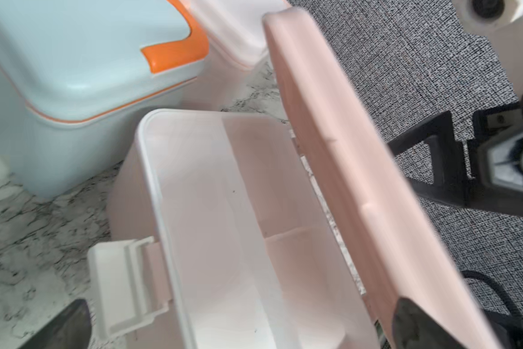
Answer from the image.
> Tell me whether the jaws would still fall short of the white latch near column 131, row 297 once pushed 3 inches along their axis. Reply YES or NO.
NO
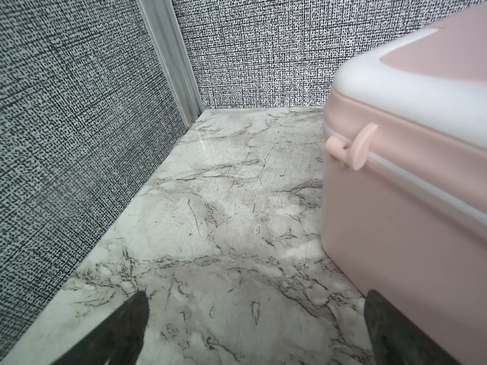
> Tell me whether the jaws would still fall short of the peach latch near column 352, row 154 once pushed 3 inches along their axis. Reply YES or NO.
NO
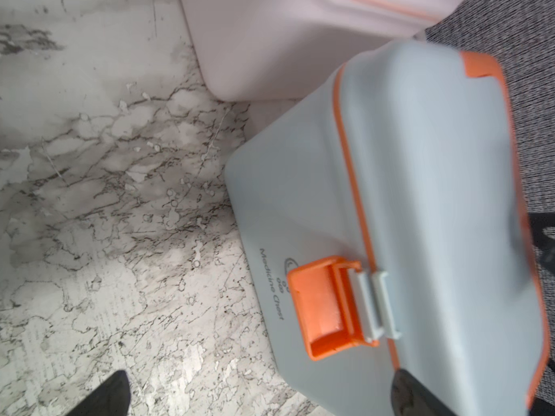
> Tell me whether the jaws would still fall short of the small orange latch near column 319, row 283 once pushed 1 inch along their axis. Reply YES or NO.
YES
